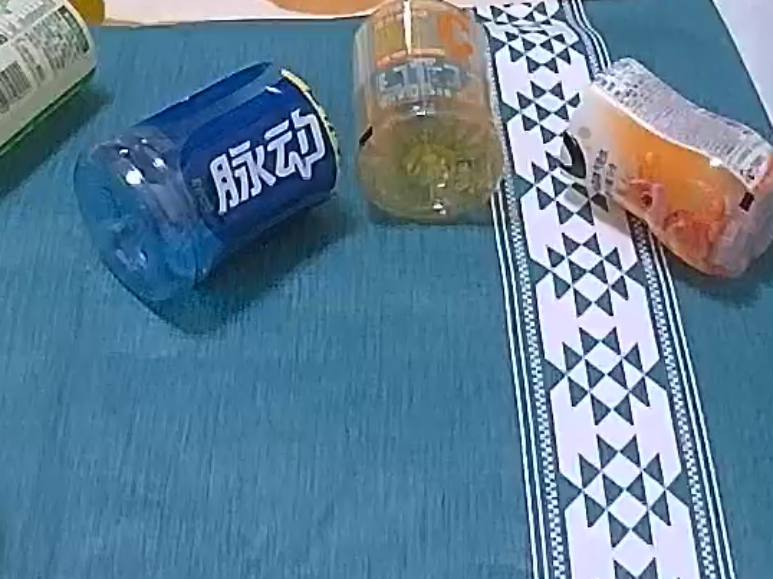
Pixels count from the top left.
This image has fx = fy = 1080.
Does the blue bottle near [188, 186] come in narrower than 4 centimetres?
no
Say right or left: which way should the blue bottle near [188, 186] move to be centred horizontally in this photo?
right
